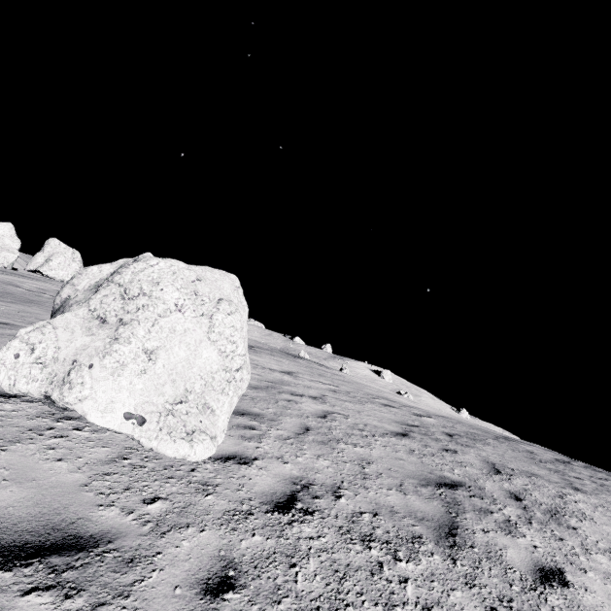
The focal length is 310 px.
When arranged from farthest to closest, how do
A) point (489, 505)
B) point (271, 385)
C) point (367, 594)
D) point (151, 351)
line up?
point (271, 385), point (489, 505), point (367, 594), point (151, 351)

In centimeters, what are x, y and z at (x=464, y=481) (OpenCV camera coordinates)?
(308, 342, 600)

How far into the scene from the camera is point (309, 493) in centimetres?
406

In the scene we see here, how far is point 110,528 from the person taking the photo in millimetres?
2613

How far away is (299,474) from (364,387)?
500 inches

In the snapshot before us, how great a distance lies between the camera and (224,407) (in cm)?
122

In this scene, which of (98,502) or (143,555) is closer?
(143,555)

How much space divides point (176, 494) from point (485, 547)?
12.7 ft

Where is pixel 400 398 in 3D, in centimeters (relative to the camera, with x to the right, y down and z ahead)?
(537, 532, 1751)

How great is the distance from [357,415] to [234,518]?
6.36 metres

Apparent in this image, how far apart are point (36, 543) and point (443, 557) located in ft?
12.9

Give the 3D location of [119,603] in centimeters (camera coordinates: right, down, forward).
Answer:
(-123, 198, 204)

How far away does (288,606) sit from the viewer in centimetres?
238

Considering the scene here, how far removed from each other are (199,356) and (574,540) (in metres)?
6.73

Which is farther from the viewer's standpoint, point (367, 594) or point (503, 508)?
point (503, 508)

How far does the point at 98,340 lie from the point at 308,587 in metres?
2.85

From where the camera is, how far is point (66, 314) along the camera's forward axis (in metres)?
1.08

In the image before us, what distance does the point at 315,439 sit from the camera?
6062 mm

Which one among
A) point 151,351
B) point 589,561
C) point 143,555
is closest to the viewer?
point 151,351

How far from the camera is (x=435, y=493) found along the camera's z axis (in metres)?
5.12

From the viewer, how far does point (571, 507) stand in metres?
6.07

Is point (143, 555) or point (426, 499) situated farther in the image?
point (426, 499)

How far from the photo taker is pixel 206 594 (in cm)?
228
